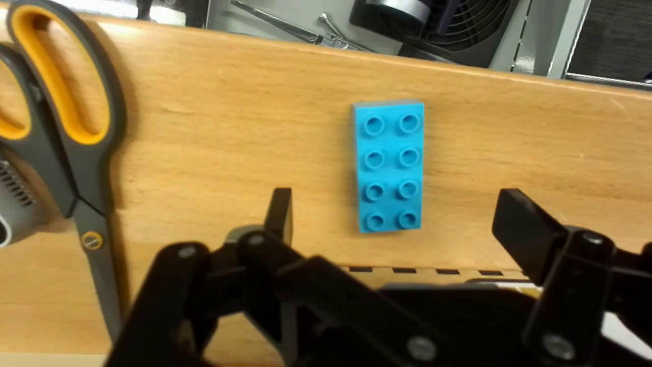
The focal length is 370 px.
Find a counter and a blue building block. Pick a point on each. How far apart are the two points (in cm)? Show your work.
Counter: pixel (229, 128), depth ≈ 21.7 cm
Blue building block: pixel (390, 165), depth ≈ 20.8 cm
Gap across the image ≈ 9.4 cm
Depth gap = 21.7 - 20.8 = 0.9 cm
Distance = sqrt(gap across the image^2 + depth gap^2) = sqrt(9.4^2 + 0.9^2) = 9.4 cm
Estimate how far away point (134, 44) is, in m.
0.198
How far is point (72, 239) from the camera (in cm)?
24.3
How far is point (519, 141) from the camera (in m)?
0.219
